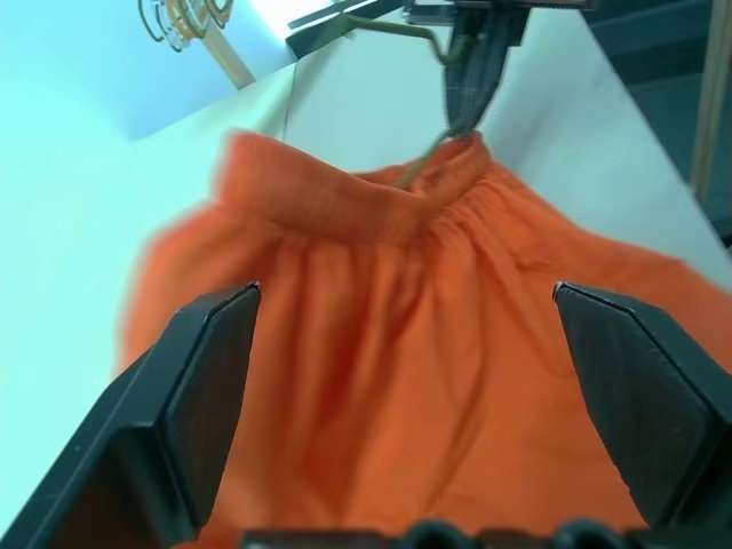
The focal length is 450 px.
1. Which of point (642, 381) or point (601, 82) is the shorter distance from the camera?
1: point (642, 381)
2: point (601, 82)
1
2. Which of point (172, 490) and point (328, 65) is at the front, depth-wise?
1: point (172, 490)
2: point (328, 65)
1
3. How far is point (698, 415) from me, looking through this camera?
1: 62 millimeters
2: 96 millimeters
1
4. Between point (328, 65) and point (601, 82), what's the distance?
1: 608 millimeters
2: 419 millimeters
2
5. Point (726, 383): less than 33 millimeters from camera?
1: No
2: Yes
1
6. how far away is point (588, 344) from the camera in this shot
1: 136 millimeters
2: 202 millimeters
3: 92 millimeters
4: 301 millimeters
3
